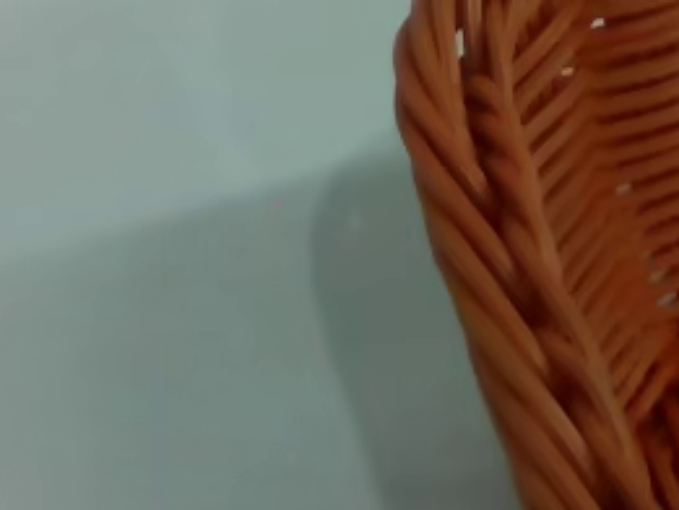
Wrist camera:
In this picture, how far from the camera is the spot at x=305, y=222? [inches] 15.5 inches
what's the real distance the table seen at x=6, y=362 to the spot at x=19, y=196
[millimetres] 47 millimetres
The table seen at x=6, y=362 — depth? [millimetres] 378 millimetres
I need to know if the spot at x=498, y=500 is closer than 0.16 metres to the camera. no
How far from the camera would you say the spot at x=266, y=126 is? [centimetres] 41.0 centimetres
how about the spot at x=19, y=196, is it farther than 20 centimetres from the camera yes
